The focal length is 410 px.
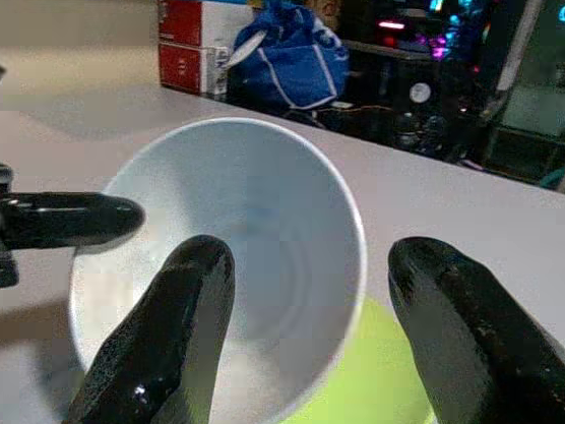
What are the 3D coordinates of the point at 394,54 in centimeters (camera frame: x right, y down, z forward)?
(28.3, -39.7, 106.1)

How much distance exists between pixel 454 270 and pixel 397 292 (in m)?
0.03

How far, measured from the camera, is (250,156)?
0.22m

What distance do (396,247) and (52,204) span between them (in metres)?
0.17

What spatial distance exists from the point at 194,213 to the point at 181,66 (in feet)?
2.89

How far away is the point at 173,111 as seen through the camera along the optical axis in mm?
830

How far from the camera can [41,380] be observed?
23.7 cm

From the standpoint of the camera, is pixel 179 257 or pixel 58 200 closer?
pixel 179 257

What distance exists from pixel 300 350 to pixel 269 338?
22 millimetres

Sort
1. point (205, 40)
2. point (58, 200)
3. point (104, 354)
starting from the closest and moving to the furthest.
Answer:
1. point (104, 354)
2. point (58, 200)
3. point (205, 40)

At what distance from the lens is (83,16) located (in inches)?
34.84

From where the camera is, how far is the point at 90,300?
217 millimetres

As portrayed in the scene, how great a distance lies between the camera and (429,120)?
2.952 ft

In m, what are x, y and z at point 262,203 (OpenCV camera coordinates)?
(-0.011, -0.005, 0.232)

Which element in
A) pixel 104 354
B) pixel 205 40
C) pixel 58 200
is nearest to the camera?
pixel 104 354

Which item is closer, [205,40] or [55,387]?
[55,387]

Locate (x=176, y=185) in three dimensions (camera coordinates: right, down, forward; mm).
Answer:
(-60, -15, 236)

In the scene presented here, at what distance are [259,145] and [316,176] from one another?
0.117ft

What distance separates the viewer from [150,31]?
3.334 ft

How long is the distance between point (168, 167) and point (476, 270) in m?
0.19

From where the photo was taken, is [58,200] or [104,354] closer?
[104,354]

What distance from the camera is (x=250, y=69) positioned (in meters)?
0.98

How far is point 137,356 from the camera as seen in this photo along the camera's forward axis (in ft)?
0.20
